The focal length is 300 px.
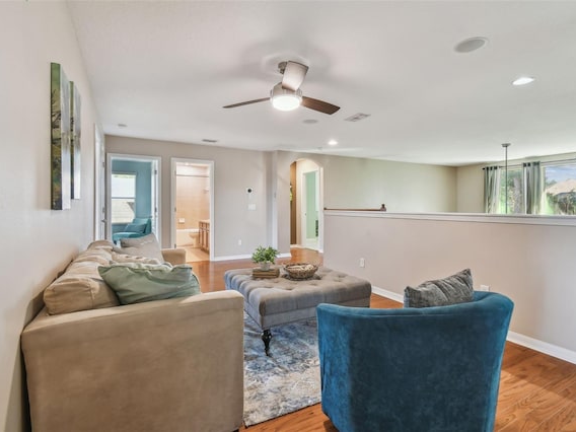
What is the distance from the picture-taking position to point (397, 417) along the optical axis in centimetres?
127

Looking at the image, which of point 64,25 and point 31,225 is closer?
point 31,225

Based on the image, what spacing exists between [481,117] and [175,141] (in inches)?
208

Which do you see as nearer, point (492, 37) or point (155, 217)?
point (492, 37)

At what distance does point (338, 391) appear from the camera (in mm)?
1424

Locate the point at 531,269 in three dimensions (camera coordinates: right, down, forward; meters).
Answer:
(2.11, 0.46, 2.55)

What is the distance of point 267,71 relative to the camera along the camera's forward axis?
2.79 metres

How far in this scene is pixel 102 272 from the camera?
4.66 ft

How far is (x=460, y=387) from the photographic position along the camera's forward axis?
1.23 metres

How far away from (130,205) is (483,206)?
996cm

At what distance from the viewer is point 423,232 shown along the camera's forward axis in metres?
3.48

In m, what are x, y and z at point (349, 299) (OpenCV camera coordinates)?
(0.55, 0.75, 2.65)

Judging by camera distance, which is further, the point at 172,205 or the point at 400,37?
the point at 172,205

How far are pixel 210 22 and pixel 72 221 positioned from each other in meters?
1.72

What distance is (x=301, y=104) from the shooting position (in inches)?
117

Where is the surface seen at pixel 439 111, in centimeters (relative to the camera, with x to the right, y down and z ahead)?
(204, -141, 398)

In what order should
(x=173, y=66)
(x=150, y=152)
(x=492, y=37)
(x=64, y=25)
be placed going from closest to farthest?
(x=64, y=25) → (x=492, y=37) → (x=173, y=66) → (x=150, y=152)

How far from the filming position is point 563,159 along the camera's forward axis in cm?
708

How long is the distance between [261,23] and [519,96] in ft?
10.5

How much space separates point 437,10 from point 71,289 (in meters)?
2.58

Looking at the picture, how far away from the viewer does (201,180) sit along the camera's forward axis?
947 centimetres

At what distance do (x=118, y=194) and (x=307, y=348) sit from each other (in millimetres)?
6690

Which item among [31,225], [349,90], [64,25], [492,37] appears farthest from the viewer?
[349,90]
